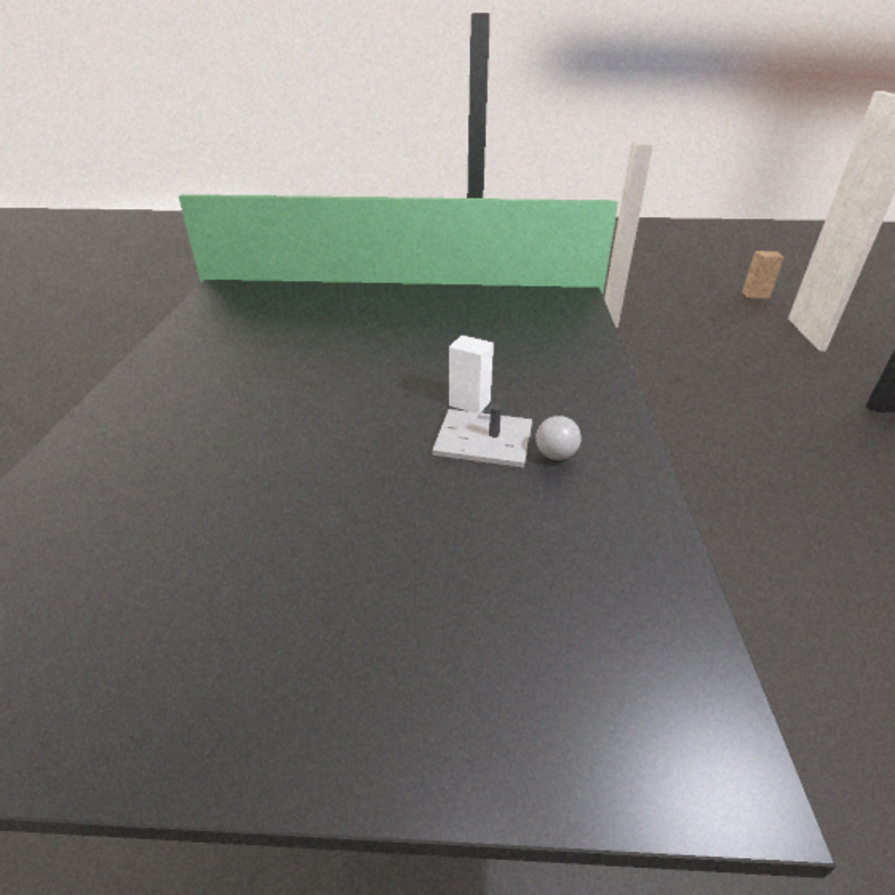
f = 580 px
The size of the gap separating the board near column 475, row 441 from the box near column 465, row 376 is 9 millimetres.
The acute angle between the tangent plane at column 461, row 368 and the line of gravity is 0°.
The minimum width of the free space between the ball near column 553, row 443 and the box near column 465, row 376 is 127 millimetres.
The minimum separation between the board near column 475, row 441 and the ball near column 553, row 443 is 18 millimetres.
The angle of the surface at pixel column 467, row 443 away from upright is 89°.
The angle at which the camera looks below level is 37°.
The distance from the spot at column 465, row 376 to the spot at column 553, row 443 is 199 millimetres.
